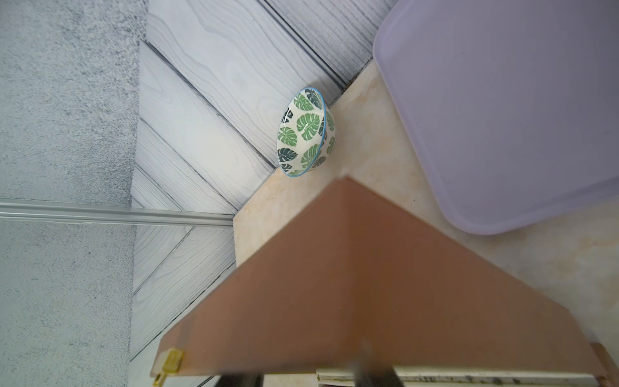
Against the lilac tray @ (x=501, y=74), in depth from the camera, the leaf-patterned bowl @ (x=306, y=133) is farther.
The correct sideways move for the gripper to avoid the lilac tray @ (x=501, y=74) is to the left.
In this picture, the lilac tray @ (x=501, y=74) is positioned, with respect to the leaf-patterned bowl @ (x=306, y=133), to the right.
